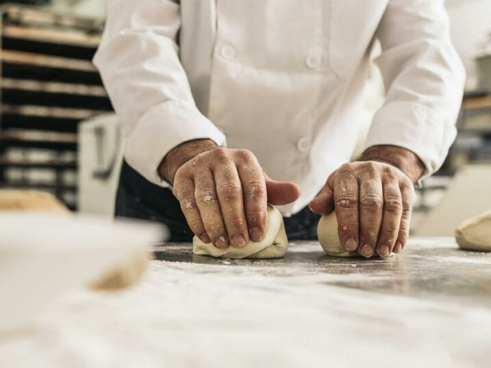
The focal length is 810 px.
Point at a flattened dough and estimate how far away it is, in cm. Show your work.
Location: (252, 248)
Opposite edges: (194, 254), (285, 234)
Size in the image = sqrt((285 - 194)^2 + (254 - 234)^2) = 93 px
Physical size: about 9.5 cm
Distance from the camera = focal length * physical size / size in the image = 810 * 9.5 / 93 = 82.7 cm
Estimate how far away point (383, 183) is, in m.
0.838
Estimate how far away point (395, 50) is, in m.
1.098
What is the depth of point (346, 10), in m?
1.057
